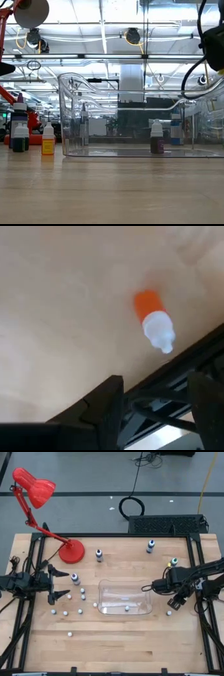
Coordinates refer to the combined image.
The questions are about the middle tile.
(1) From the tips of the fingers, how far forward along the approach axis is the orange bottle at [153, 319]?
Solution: 3 cm
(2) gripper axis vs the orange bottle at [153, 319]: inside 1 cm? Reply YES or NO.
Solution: NO
